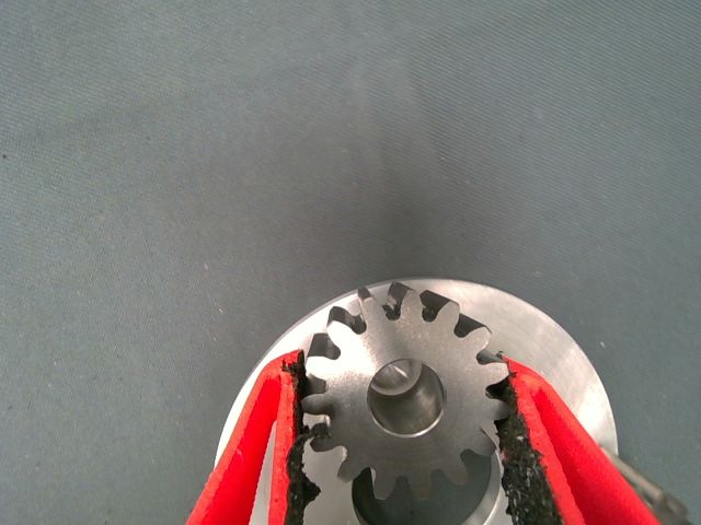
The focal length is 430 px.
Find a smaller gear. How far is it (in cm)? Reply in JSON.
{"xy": [402, 396], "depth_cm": 9.2}
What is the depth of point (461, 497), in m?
0.148
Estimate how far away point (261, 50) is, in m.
0.133
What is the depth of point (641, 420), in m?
0.161
